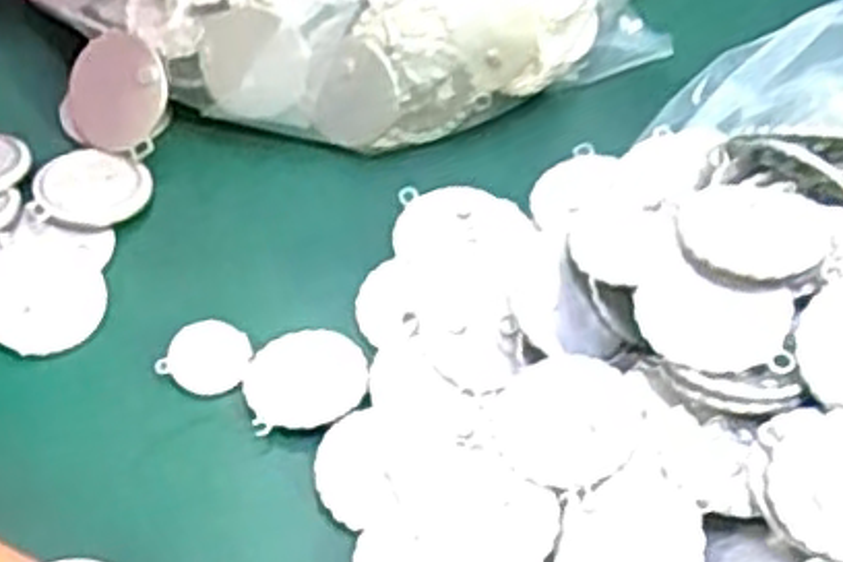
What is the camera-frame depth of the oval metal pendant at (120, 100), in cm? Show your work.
Edges: (116, 29), (116, 155)
True size across the view ≈ 4.5 cm
Size in pixels = 155 - 29 = 126 px
Focal length ≈ 1160 px
Depth = focal length × true size / size in pixels = 1160 × 4.5 / 126 = 41.4 cm
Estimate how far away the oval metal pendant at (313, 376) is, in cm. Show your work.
Edges: (242, 382), (368, 382)
True size across the view ≈ 3.8 cm
Size in pixels = 368 - 242 = 126 px
Depth = focal length × true size / size in pixels = 1160 × 3.8 / 126 = 35.0 cm
